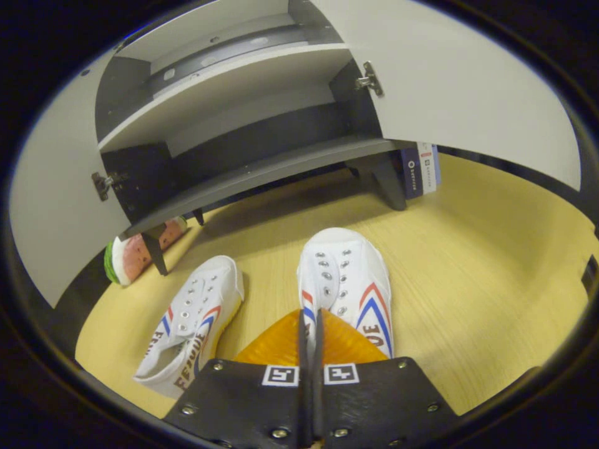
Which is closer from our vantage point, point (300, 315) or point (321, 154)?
point (300, 315)

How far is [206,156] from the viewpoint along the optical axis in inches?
20.79

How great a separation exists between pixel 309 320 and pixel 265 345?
4.2 cm

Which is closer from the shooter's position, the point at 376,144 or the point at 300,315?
the point at 300,315

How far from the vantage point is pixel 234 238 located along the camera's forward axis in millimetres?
454

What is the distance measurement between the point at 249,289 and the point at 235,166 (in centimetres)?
43.4

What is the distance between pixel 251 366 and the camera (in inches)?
2.59

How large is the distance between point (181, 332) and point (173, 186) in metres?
0.51

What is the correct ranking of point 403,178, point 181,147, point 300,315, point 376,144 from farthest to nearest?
point 181,147 > point 403,178 > point 376,144 > point 300,315

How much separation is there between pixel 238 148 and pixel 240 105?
0.15m

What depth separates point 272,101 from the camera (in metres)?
0.45

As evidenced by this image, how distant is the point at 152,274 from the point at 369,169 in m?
0.61

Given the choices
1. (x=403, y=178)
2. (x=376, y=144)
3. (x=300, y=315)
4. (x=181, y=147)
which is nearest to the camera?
(x=300, y=315)

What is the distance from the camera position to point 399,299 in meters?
0.19

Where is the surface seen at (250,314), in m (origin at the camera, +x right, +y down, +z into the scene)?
(-0.068, 0.138, 0.240)

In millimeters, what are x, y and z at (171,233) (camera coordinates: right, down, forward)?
(-419, 30, 555)

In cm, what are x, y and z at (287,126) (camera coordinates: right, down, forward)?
(-3.6, -32.2, 51.4)

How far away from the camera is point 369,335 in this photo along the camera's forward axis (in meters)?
0.12

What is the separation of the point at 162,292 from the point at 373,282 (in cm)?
43.1

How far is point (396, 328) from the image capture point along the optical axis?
0.16 meters

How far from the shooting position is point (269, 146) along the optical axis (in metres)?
0.54

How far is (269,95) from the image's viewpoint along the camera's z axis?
416 millimetres

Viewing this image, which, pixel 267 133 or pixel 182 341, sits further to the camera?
pixel 267 133
